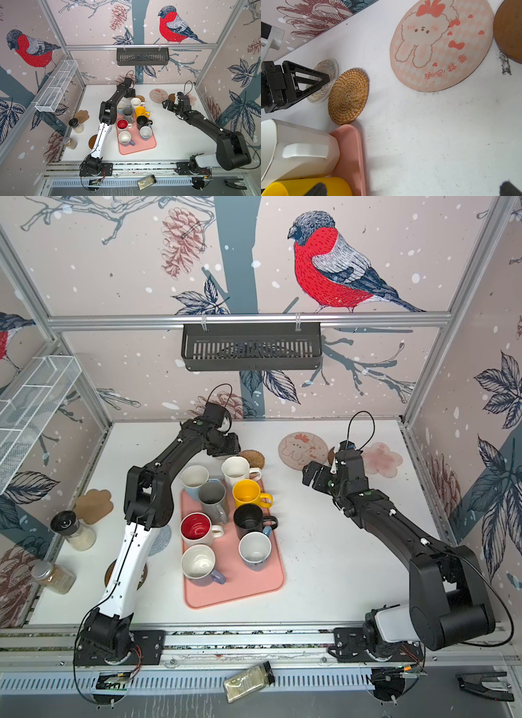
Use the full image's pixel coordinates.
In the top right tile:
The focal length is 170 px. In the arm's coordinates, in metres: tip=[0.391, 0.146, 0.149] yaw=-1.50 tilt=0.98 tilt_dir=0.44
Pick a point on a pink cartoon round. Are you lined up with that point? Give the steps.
Pink cartoon round: pixel (442, 41)
Spot straight below the gripper: (466, 181)
Gap right in the picture ≈ -0.011 m
Gap up in the picture ≈ 0.189 m
Picture right, in the arm's axes = (cos(yaw), sin(yaw)) = (cos(-1.50), sin(-1.50)) = (0.071, -0.997)
Picture up, in the arm's axes = (-sin(yaw), cos(yaw)) = (0.997, 0.071)
Move = gap right × picture right + gap up × picture up = -0.011 × (0.071, -0.997) + 0.189 × (0.997, 0.071) = (0.188, 0.024) m
New position = tip + move = (0.391, 0.146) + (0.188, 0.024) = (0.579, 0.170) m
Length of the move = √(0.188² + 0.024²) = 0.190 m
Lined up (within 0.02 m)? 0.190 ≥ 0.02, so no
